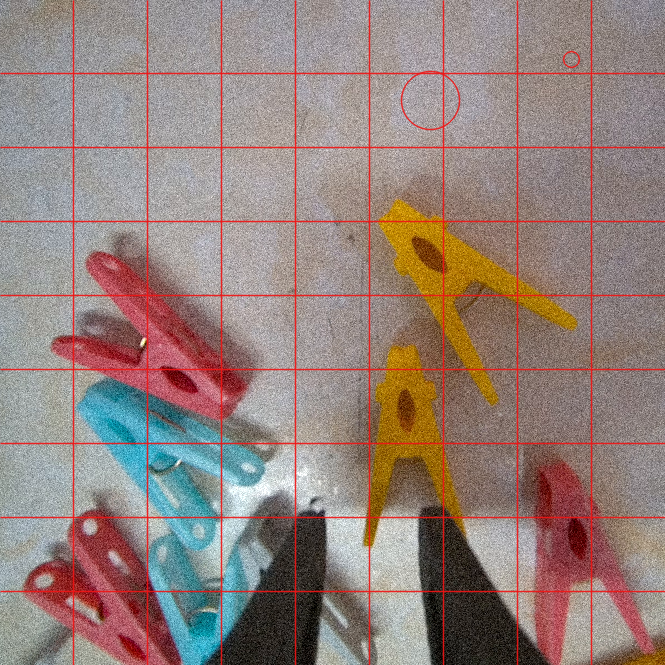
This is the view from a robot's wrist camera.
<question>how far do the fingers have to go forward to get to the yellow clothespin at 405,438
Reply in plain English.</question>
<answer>The yellow clothespin at 405,438 is 2.1cm ahead.</answer>
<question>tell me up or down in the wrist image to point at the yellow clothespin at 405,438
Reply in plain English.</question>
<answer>Go up to aim at the yellow clothespin at 405,438.</answer>
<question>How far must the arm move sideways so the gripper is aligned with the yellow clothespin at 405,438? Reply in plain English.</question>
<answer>0.6cm to the right or so.</answer>
